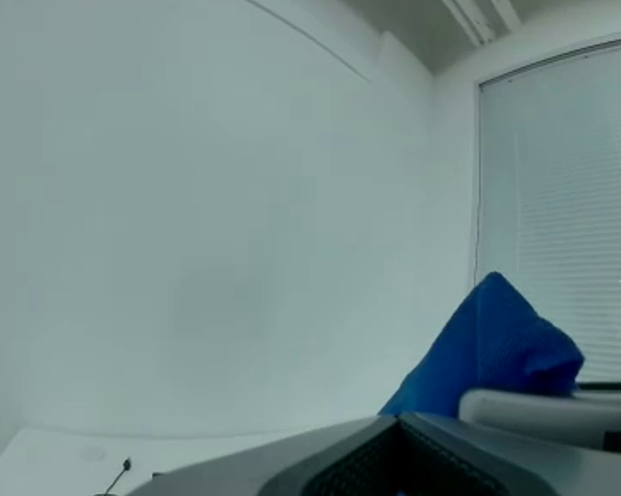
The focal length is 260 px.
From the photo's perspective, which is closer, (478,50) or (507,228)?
(507,228)

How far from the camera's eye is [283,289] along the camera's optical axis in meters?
0.788

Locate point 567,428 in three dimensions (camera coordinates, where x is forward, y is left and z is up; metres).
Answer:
(0.041, -0.075, -0.056)

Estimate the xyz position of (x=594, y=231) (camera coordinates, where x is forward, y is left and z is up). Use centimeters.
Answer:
(48.0, -83.8, 8.9)

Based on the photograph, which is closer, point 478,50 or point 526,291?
point 526,291

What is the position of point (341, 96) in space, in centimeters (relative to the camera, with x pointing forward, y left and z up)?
(94.5, -8.7, 57.9)

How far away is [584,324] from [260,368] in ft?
3.239

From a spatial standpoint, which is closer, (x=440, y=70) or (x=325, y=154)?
(x=325, y=154)

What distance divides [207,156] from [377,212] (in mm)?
604

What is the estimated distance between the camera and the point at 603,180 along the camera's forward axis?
47.6 centimetres

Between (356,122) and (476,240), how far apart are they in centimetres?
65.5

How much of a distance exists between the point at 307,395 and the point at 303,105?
958 mm

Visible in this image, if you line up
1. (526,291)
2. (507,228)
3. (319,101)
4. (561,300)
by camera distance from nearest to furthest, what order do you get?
(561,300), (526,291), (507,228), (319,101)

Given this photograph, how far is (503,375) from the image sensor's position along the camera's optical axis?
6.9cm

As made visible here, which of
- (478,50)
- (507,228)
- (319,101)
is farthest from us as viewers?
(478,50)

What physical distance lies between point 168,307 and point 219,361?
0.195 meters

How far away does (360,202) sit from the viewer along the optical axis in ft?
3.112

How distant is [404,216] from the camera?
3.457ft

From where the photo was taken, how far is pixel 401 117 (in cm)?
109.6

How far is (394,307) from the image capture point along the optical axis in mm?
978

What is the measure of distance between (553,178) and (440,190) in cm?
48.1

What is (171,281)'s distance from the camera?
2.147 feet

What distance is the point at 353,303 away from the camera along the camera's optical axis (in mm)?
893
